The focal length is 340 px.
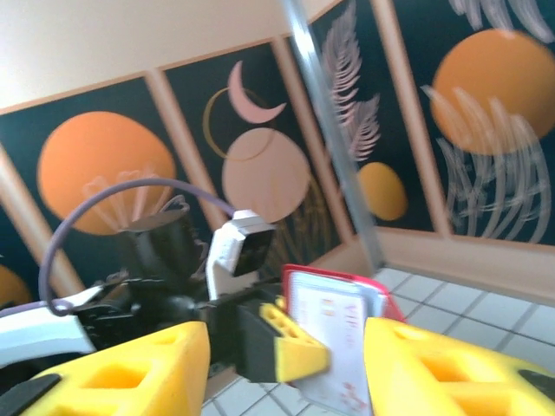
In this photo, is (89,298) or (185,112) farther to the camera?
(185,112)

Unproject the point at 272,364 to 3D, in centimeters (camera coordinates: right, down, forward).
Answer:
(-0.3, 10.9, 24.4)

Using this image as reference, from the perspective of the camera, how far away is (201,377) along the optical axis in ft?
0.287

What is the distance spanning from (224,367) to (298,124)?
780 mm

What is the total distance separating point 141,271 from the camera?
0.326 metres

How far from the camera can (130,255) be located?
329mm

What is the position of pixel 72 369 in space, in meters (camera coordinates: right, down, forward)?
(-0.040, 0.031, 0.066)

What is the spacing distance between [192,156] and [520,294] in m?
0.793

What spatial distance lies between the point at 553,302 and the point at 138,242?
2.548 ft

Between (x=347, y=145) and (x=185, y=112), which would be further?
(x=347, y=145)

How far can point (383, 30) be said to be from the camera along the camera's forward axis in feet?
2.450

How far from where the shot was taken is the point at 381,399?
7.8 cm

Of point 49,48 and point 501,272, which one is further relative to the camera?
point 501,272

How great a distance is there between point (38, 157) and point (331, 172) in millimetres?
725

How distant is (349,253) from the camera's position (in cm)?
106.8

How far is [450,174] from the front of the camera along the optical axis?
2.530 feet

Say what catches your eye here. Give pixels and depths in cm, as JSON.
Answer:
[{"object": "credit cards", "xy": [334, 347], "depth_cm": 23.7}]

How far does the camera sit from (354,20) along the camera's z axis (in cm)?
79.5
